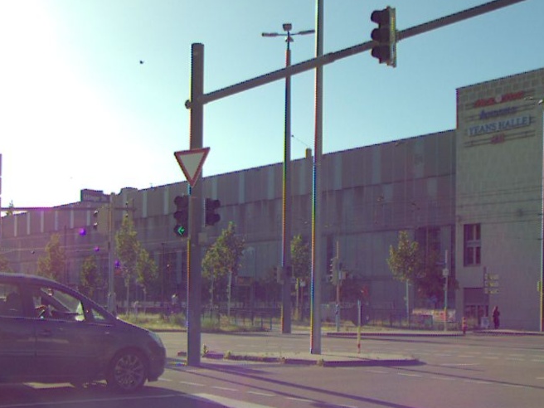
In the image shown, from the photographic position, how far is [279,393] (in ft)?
36.9

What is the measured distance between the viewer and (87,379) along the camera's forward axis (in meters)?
11.6

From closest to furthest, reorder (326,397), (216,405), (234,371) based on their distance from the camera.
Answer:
(216,405), (326,397), (234,371)

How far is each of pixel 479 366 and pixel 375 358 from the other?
217 cm

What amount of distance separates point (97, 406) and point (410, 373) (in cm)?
700

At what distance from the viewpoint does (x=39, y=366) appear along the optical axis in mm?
10402

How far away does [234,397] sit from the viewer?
10597mm

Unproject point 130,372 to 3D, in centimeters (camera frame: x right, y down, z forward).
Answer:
(-230, 262, 1291)

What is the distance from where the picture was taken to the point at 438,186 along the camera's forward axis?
259 ft

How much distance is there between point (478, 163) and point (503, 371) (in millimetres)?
61627

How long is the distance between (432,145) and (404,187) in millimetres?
4544

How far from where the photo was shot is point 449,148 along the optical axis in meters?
78.6

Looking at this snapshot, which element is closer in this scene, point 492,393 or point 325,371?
point 492,393

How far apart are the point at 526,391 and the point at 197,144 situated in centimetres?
745

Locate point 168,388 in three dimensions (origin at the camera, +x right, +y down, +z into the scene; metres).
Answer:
(-1.45, 2.47, 11.15)

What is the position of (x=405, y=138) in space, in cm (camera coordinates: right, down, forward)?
(1246, -593, 8232)

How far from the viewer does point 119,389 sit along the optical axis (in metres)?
10.7

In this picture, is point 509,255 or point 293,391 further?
point 509,255

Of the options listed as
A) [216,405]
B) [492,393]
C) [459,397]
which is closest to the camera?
[216,405]

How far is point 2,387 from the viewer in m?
10.5

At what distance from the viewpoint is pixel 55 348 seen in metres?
10.5

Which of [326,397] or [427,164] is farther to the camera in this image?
[427,164]

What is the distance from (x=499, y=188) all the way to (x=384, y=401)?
66.0 metres
